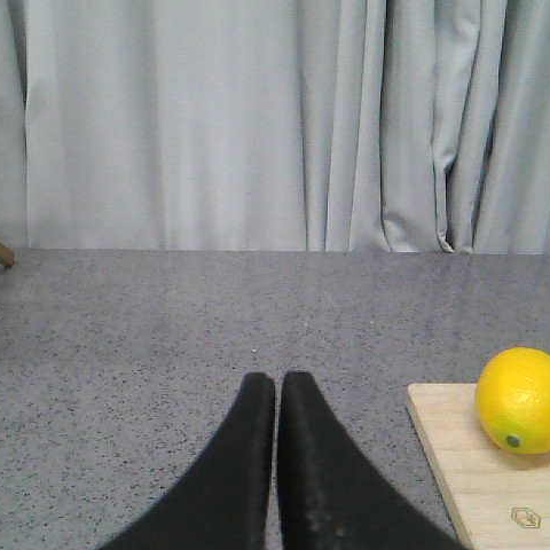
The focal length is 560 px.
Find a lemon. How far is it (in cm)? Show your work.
Position in the image: (526, 390)
Edge pixels: (526, 347), (526, 453)
Span in the image = 453 - 347 = 106 px
Actual span ≈ 7.6 cm
Depth = focal length × actual span / span in the image = 560 × 7.6 / 106 = 40.2 cm
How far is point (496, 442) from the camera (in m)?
0.392
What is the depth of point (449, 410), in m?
0.445
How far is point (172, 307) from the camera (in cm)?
62.6
